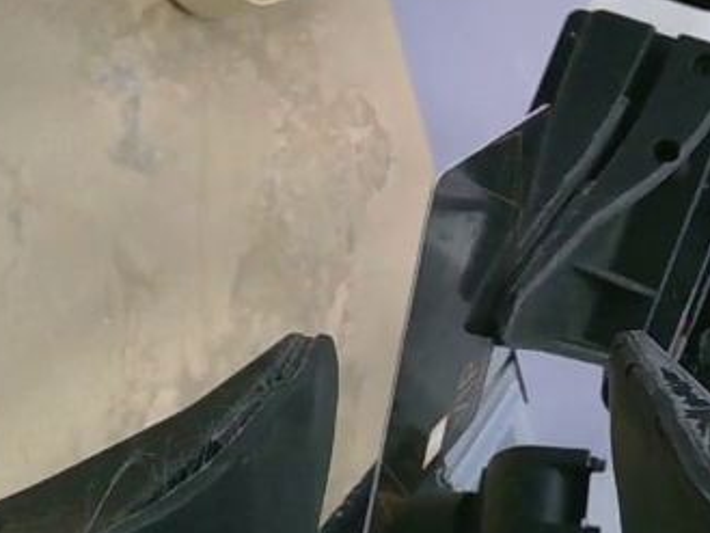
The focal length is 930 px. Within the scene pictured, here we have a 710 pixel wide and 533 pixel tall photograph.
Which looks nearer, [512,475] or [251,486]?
[251,486]

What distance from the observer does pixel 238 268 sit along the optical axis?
1.796 feet

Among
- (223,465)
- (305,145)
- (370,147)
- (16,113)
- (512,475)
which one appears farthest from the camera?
(370,147)

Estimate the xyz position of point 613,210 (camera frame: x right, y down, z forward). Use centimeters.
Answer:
(6.9, -1.5, 24.0)

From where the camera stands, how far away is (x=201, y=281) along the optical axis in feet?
1.693

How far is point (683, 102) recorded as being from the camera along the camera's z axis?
25.6 cm

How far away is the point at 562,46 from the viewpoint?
283 mm

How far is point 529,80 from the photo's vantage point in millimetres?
768

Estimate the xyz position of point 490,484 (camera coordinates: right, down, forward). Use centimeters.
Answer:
(8.4, 13.2, 56.7)

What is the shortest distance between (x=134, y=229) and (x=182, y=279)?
41 mm

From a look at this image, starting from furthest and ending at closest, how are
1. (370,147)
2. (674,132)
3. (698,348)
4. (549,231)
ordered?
(370,147)
(698,348)
(674,132)
(549,231)

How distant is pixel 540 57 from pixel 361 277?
25.3 centimetres

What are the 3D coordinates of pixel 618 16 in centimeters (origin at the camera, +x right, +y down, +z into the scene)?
(8.1, -7.7, 27.3)

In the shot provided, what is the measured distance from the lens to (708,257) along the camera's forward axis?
0.269 meters

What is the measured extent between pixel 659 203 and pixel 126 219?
11.52 inches

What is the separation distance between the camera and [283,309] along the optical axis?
579mm

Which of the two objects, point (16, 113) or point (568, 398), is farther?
point (568, 398)

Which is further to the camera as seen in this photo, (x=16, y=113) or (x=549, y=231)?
(x=16, y=113)

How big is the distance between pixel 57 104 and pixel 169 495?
391 millimetres

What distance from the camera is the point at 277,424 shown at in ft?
0.363

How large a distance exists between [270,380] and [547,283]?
0.124 metres

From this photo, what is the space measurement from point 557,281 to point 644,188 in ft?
0.124

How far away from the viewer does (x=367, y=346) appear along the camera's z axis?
659 mm
